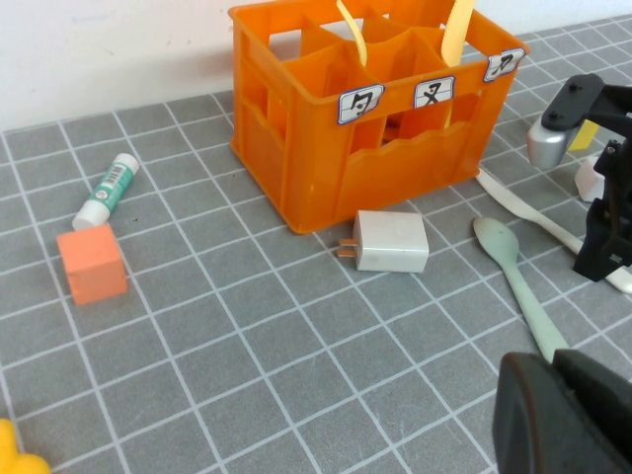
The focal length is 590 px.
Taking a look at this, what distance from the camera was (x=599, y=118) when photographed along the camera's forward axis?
40.2 centimetres

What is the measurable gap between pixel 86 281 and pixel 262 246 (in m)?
0.137

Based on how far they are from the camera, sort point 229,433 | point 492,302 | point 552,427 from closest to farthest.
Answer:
1. point 552,427
2. point 229,433
3. point 492,302

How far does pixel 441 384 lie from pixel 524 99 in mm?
409

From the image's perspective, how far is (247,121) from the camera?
0.507 metres

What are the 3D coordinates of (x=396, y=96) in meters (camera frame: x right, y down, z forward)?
(0.062, -0.110, 0.440)

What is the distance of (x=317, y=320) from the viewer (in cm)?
43.9

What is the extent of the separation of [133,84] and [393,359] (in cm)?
36.9

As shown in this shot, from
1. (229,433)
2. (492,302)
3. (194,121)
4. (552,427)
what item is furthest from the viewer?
(194,121)

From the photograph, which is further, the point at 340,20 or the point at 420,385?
the point at 340,20

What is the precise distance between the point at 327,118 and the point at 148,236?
0.573 feet

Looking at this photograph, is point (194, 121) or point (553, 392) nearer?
point (553, 392)

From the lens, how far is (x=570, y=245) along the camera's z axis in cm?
51.9

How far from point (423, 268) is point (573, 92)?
164mm

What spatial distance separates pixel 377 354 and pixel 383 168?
158mm

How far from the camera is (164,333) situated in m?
0.418

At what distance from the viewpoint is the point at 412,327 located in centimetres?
44.3

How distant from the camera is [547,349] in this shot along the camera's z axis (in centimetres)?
43.5

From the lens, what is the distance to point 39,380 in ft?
1.261

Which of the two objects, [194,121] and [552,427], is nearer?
[552,427]

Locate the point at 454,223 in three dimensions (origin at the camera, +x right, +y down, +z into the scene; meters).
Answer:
(0.125, -0.019, 0.527)

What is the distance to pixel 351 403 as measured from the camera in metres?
0.396

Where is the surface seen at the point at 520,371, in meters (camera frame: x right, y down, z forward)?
(0.035, 0.021, 0.101)
